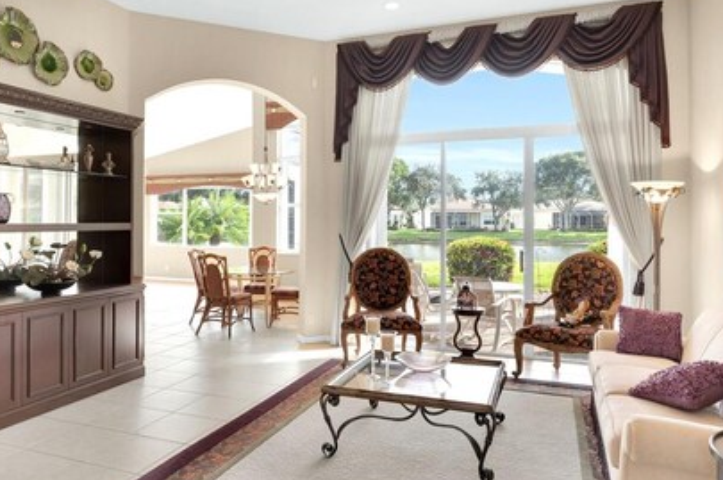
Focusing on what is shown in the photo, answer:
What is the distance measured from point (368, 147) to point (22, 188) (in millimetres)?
3423

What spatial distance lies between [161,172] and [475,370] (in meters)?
10.4

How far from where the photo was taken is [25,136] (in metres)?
4.09

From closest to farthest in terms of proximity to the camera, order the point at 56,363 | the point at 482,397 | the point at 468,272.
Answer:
the point at 482,397
the point at 56,363
the point at 468,272

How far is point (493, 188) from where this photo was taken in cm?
602

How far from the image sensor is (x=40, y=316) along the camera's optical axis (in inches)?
151

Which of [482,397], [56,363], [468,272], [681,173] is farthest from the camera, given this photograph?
[468,272]

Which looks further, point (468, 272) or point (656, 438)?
point (468, 272)

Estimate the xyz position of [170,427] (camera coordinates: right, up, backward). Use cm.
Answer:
(-131, -128, -372)

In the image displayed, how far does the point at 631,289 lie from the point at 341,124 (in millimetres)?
3424

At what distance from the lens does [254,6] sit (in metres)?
5.18

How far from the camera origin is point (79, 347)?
417 cm

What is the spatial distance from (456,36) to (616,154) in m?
1.99

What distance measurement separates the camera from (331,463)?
10.5 ft

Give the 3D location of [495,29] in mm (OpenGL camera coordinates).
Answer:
(1343, 2133, -5499)

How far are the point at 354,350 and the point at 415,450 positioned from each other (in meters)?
2.63

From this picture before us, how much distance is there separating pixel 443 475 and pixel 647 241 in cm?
330

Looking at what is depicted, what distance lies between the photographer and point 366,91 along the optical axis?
6.10 meters

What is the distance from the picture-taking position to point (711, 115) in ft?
14.5

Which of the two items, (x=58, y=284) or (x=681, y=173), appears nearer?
(x=58, y=284)

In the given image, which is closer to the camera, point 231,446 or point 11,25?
point 231,446

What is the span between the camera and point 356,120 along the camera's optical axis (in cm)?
613

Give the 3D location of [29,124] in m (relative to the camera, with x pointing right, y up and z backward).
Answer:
(-2.57, 0.90, -4.08)
